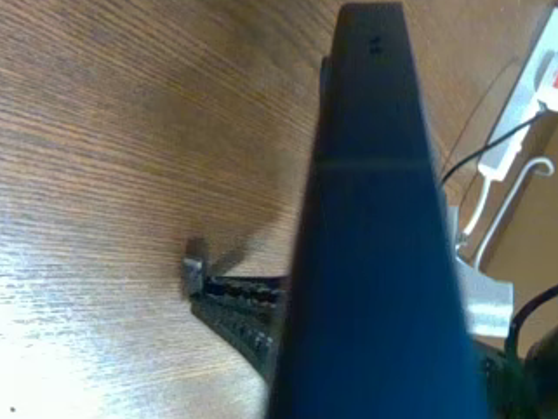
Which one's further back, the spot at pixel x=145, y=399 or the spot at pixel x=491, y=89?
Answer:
the spot at pixel x=491, y=89
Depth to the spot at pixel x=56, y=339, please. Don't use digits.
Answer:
nine inches
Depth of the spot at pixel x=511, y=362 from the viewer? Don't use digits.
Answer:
ten inches
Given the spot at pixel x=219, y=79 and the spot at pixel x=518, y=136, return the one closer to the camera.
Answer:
the spot at pixel x=219, y=79
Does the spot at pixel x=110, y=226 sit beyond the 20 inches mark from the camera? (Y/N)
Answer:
N
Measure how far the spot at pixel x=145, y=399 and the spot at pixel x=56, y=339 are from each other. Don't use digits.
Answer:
three inches
